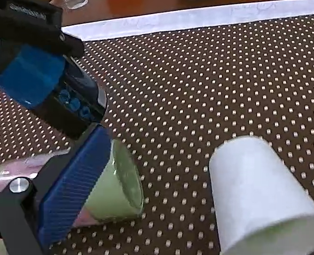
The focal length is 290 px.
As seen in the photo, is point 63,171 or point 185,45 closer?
point 63,171

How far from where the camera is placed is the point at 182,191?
0.844ft

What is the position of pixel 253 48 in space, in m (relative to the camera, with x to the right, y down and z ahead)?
(0.133, -0.107, 0.374)

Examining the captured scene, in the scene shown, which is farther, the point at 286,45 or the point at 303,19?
the point at 303,19

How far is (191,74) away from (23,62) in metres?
0.229

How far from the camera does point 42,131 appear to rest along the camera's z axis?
14.66 inches

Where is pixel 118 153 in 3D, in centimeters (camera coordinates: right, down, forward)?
(-3.1, 2.2, 23.9)

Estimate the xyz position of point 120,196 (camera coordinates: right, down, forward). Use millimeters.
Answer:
(-29, 54, 219)

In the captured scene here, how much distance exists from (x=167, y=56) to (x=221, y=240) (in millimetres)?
305

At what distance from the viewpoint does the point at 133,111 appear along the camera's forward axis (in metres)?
0.352

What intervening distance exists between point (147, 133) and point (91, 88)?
0.086m

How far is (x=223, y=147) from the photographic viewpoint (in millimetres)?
214

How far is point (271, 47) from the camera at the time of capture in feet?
1.186

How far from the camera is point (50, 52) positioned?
0.681ft

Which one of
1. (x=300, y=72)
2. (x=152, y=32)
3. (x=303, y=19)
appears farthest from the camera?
(x=152, y=32)

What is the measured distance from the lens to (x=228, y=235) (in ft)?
0.515

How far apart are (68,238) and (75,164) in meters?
0.189

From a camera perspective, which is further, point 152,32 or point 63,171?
point 152,32

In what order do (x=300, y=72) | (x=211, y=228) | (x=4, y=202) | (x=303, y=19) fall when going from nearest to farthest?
(x=4, y=202) < (x=211, y=228) < (x=300, y=72) < (x=303, y=19)

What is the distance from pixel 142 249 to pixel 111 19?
0.492 m

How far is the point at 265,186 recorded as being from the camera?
16.4cm

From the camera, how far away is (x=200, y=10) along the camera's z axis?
1.605 ft

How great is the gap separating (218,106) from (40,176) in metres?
0.252
